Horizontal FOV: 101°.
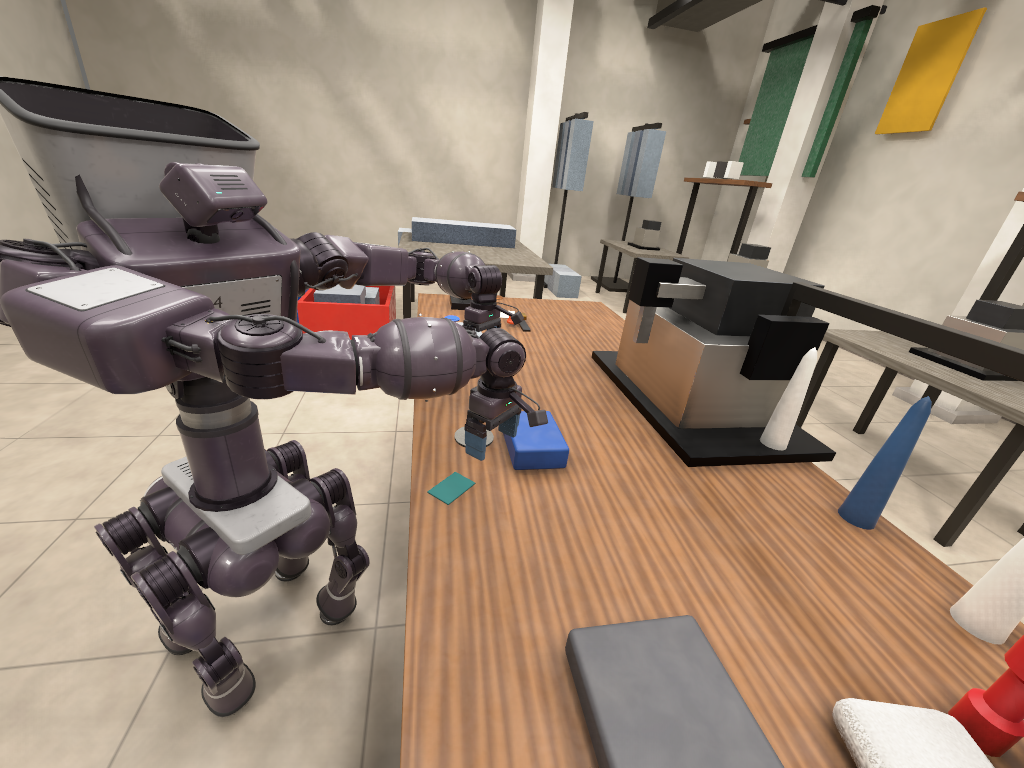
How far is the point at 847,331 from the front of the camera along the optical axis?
2.63 meters

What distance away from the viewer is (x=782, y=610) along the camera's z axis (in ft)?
2.35

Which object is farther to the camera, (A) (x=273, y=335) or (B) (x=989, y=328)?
(B) (x=989, y=328)

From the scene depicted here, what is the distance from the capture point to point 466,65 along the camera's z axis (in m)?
5.57

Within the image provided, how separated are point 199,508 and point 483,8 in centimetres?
663.6

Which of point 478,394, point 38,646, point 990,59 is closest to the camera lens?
point 478,394

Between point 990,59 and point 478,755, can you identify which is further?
point 990,59

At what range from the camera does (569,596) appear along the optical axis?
0.70 metres

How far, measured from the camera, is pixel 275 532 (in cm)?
101.7

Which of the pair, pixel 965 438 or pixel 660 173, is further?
pixel 660 173

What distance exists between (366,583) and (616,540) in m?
1.13

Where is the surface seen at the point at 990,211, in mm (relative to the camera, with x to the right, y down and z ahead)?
(4095, -1476, 3636)

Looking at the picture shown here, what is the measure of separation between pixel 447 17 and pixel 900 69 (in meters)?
5.06

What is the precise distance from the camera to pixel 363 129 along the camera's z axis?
18.631 feet

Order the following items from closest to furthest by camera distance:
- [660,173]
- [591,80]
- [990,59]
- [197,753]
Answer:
1. [197,753]
2. [990,59]
3. [591,80]
4. [660,173]

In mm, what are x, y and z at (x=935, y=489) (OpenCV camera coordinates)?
(2460, 613, 2468)

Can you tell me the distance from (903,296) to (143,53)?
8.80 m

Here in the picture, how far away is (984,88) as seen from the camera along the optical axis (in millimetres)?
3678

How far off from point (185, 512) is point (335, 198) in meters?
5.96

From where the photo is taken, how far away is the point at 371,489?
201.1 centimetres

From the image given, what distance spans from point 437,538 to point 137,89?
7.21 meters

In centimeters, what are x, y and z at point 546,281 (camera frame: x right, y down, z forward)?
(49.9, -148.2, 614.2)

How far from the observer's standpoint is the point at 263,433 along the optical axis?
7.627 feet
